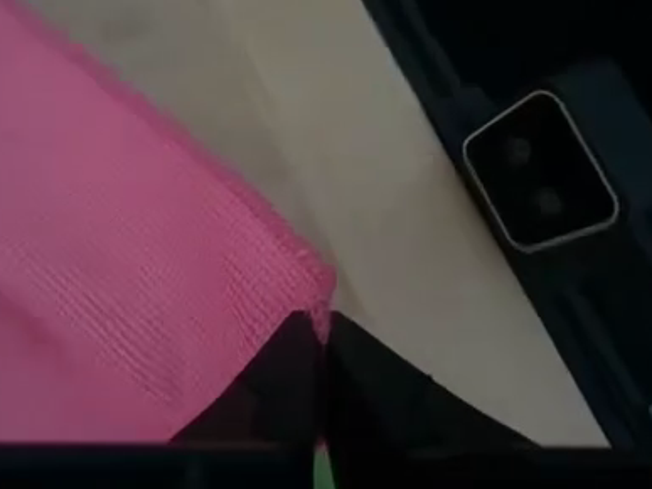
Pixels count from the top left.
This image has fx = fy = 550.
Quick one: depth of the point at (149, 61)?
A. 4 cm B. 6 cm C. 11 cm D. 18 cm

D

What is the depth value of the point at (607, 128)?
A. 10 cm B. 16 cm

B

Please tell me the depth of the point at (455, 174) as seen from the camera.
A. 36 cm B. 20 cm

B

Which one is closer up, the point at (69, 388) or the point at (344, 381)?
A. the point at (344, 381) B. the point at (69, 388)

A

